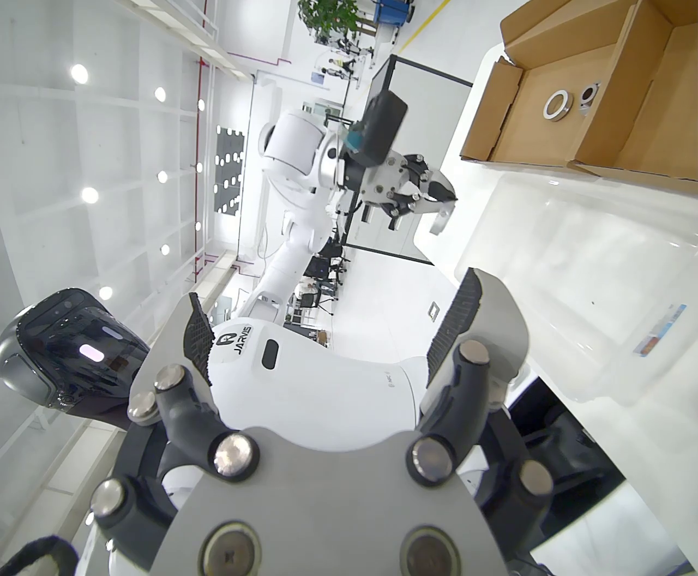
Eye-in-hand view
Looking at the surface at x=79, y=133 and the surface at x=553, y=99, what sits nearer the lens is the surface at x=553, y=99.
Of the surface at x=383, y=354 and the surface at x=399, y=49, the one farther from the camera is the surface at x=399, y=49.
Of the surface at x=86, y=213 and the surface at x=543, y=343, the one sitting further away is the surface at x=86, y=213.
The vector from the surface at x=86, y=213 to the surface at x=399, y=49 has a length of 5.15 metres.
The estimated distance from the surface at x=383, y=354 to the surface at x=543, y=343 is 2.90 metres.
